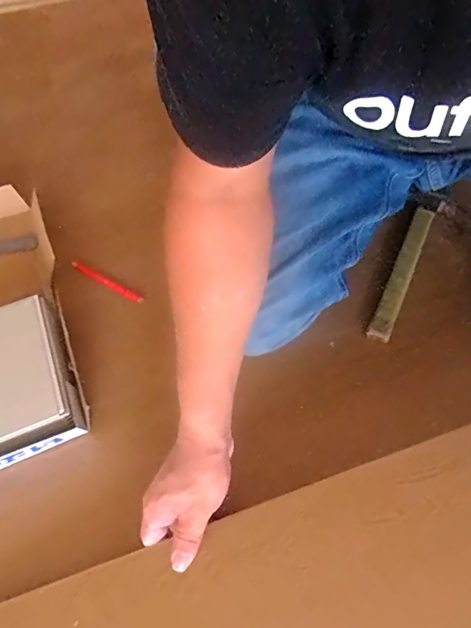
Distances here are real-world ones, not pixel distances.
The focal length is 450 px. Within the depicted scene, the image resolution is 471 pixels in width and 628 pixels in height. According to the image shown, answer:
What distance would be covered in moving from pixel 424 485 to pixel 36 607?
0.38m

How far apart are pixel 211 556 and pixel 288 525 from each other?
0.08 m

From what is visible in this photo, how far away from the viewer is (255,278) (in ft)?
1.45

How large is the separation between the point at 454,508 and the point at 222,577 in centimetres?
22.2

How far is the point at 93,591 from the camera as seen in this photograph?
42.0cm

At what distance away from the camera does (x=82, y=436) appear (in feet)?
1.77

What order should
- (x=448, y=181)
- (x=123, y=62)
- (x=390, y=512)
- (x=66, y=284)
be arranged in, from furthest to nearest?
(x=123, y=62), (x=66, y=284), (x=448, y=181), (x=390, y=512)

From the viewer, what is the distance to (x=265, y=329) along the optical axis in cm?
48.1

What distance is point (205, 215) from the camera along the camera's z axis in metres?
0.41

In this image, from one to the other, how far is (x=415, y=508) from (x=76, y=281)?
52.7cm

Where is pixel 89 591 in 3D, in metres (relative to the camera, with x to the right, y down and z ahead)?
(-0.135, 0.257, 0.419)

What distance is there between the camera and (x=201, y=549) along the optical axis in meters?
0.42

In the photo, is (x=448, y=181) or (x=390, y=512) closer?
(x=390, y=512)

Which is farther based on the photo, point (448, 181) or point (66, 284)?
point (66, 284)

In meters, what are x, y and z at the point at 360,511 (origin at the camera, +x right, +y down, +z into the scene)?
(0.117, 0.185, 0.423)

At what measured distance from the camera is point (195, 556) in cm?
42.1

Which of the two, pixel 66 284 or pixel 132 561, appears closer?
pixel 132 561

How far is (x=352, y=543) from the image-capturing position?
0.41m

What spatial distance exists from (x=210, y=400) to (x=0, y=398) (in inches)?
12.92

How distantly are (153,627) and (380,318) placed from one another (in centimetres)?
42.6

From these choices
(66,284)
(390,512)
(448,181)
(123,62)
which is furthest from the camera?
(123,62)

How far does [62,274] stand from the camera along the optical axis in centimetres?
66.8

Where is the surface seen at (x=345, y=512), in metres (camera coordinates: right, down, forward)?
(0.103, 0.186, 0.424)
